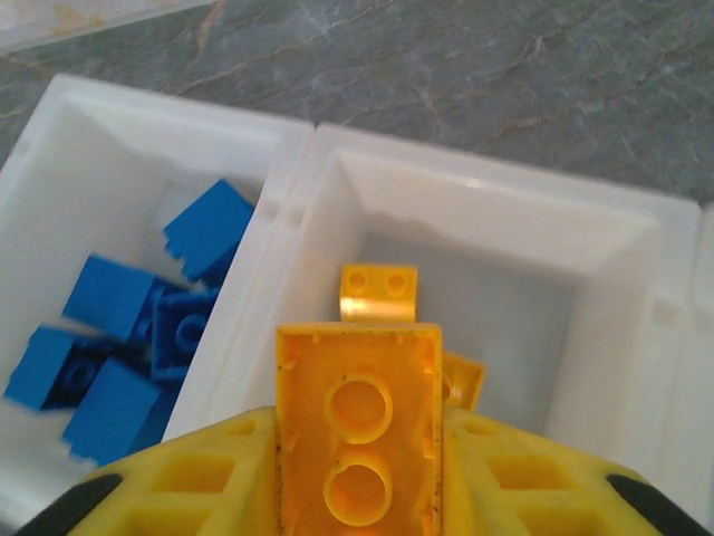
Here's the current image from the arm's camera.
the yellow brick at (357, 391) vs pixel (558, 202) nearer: yellow brick at (357, 391)
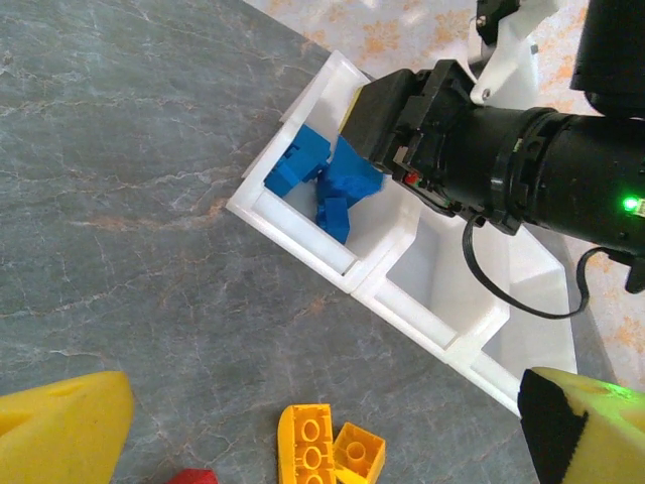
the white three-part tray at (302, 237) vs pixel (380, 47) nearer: white three-part tray at (302, 237)
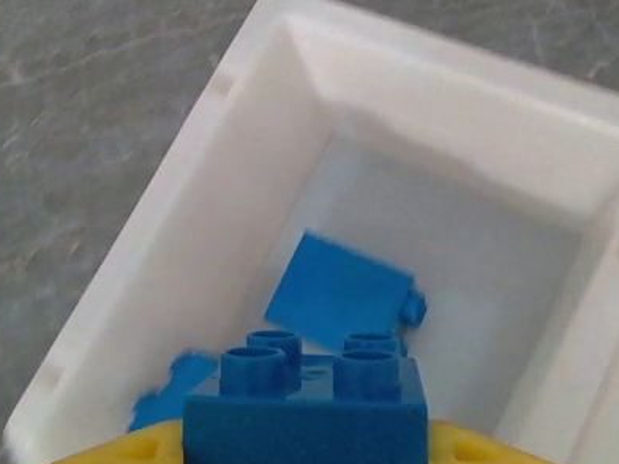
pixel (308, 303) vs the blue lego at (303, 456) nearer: blue lego at (303, 456)
